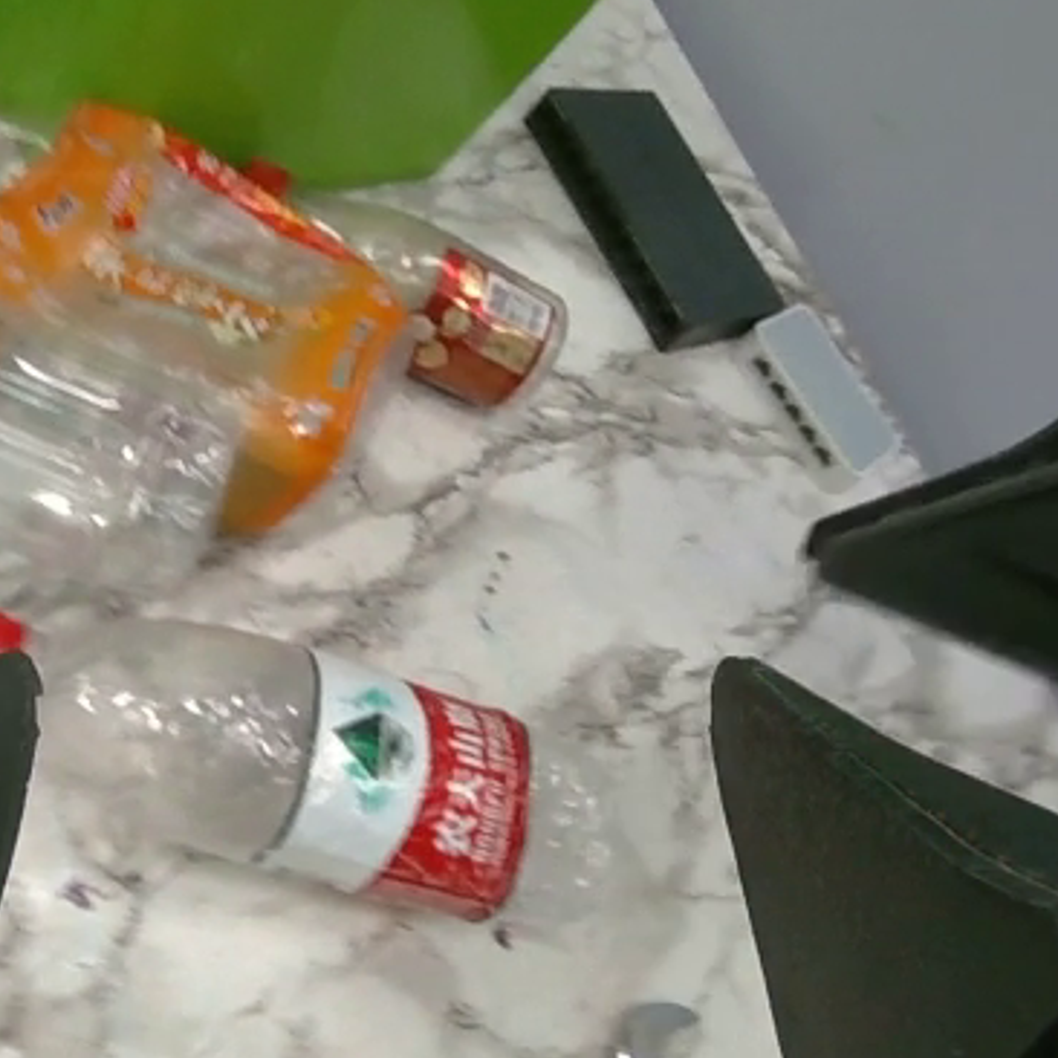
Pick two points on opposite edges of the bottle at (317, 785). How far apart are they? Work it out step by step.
True span ≈ 6.4 cm
Edge pixels: (299, 873), (345, 661)
Span in pixels = sqrt((345 - 299)^2 + (873 - 661)^2) = 217 px
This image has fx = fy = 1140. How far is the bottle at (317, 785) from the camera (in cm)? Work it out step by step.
Depth = focal length * true span / span in pixels = 1140 * 6.4 / 217 = 33.6 cm
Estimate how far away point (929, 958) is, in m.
0.086
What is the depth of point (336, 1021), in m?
0.354
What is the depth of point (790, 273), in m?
0.738
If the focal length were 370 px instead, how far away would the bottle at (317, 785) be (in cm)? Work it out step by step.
Depth = focal length * true span / span in pixels = 370 * 6.4 / 217 = 10.9 cm
